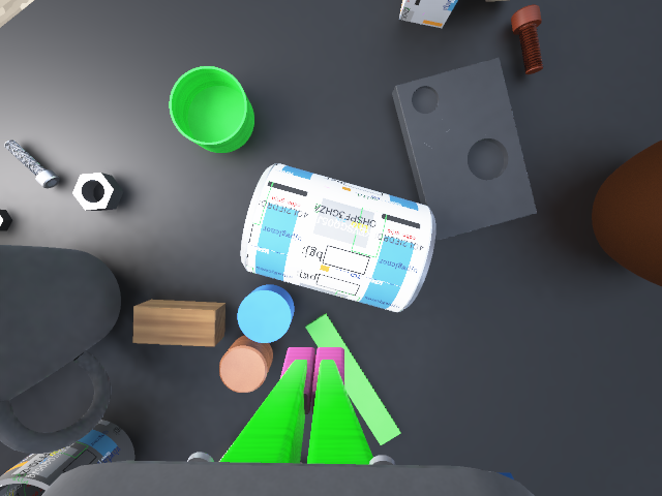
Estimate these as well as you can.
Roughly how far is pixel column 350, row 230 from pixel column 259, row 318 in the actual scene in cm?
9.9 centimetres
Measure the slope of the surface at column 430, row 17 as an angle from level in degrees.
90 deg
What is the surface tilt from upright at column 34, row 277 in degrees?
3 deg
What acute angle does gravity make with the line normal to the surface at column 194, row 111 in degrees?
2 deg
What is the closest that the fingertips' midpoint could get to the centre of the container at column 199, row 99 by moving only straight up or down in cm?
15.0 centimetres
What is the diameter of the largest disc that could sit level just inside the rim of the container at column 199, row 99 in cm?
4.9 centimetres
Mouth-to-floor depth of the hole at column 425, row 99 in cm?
0.4 centimetres
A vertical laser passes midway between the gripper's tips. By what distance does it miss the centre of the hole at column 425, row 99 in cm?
15.9 centimetres
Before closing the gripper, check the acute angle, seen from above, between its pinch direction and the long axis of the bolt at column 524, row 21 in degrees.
79 deg
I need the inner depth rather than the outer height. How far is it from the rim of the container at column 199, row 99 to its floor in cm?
2.7 centimetres
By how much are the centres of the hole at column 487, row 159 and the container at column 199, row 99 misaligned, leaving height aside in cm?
20.0 centimetres
